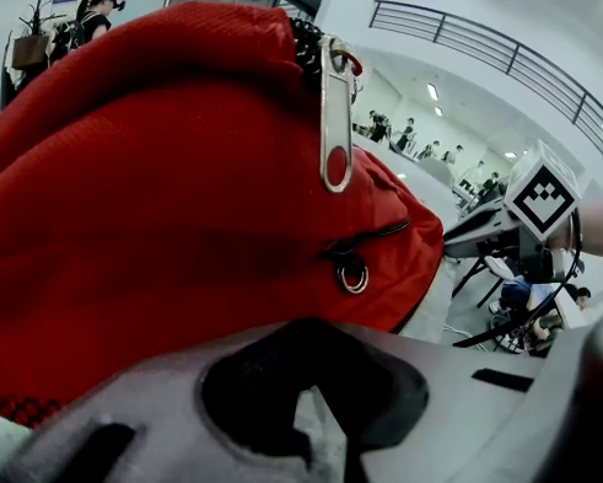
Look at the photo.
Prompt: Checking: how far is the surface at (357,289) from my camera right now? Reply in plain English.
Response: I'd say 128 millimetres.

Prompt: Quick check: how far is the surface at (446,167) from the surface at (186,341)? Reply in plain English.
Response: I'd say 1710 millimetres.

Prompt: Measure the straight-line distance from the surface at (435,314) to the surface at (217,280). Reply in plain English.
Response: 193 millimetres or so.

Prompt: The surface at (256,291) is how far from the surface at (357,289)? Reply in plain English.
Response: approx 72 millimetres

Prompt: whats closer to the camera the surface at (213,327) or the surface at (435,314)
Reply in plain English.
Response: The surface at (213,327) is closer.

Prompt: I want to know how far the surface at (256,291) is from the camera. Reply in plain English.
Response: 96 millimetres or so.

